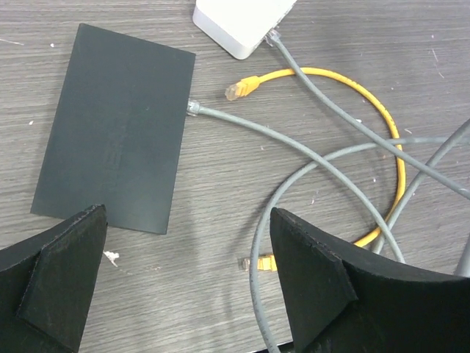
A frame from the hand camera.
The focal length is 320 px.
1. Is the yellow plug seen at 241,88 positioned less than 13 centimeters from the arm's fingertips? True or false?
false
